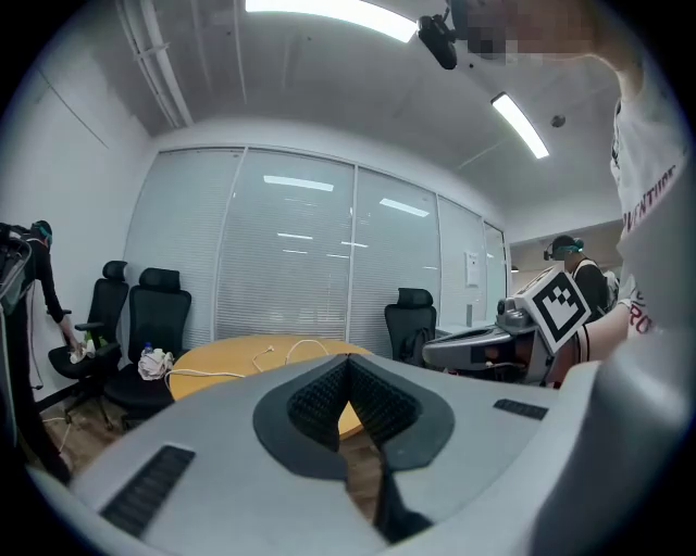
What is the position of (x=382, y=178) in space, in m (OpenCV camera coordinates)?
(0.366, -0.999, 1.516)

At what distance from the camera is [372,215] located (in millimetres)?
1445

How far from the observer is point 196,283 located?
1.010 metres

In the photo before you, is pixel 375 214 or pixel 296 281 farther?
pixel 375 214

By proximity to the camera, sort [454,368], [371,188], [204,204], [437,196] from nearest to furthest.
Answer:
[454,368] → [204,204] → [371,188] → [437,196]

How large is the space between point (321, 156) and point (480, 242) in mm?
2336

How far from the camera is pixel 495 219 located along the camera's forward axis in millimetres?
2188

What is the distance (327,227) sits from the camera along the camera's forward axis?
1.327 metres

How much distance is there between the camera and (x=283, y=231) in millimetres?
1224

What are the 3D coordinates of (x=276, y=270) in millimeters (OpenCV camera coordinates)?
(-533, -37, 1197)

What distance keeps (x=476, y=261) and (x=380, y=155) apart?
6.013 feet

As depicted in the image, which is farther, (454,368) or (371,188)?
(371,188)

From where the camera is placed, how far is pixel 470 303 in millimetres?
1791

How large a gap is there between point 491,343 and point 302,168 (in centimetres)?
164.5

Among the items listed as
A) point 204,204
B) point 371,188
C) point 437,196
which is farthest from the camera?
point 437,196

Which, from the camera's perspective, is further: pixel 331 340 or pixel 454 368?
pixel 331 340

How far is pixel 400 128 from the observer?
5.444 ft

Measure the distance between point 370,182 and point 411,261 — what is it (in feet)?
2.856

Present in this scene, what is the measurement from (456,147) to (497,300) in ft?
8.191

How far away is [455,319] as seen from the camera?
5.533 feet

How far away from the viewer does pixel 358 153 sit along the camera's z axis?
1.468 metres

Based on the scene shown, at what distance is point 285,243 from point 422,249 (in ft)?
4.305

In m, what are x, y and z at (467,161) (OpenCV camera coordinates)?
(1.745, -1.664, 1.764)
